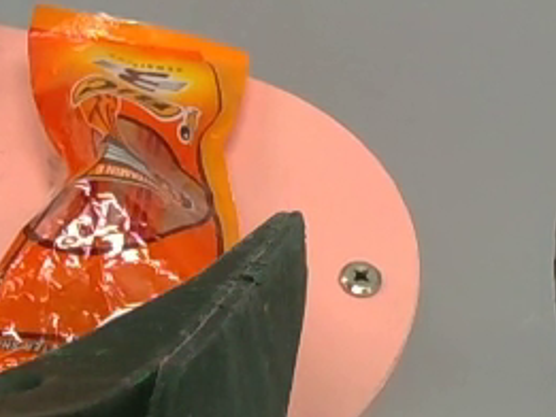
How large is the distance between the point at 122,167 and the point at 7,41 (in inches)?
4.85

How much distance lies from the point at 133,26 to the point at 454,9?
0.17m

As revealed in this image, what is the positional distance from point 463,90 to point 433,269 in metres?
0.13

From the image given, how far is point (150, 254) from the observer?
0.21 m

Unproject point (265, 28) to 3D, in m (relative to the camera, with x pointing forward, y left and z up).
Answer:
(0.466, 0.007, 0.100)

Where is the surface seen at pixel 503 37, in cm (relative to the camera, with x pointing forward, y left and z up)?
(39.6, -11.0, 8.4)

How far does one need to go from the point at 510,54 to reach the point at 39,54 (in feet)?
0.73

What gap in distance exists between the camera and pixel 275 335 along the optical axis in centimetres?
12.5

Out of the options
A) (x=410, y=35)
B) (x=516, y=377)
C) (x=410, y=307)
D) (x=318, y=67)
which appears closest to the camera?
(x=410, y=307)

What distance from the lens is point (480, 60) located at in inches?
16.15

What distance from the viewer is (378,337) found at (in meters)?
0.24

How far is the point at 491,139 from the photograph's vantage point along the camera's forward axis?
435 millimetres

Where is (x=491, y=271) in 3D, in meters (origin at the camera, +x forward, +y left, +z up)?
(0.486, -0.125, -0.037)

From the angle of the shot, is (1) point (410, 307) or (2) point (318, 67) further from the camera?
(2) point (318, 67)

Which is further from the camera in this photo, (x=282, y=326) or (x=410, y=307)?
(x=410, y=307)

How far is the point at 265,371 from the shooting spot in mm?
117

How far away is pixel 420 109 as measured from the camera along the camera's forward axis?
1.463ft

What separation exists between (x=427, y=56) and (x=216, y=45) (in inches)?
5.93

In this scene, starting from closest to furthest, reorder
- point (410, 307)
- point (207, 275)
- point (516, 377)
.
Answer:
point (207, 275) → point (410, 307) → point (516, 377)

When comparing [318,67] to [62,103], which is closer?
[62,103]

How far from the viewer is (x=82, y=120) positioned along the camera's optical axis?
243mm

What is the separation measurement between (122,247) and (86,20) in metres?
0.12

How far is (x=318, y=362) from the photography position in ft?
0.77
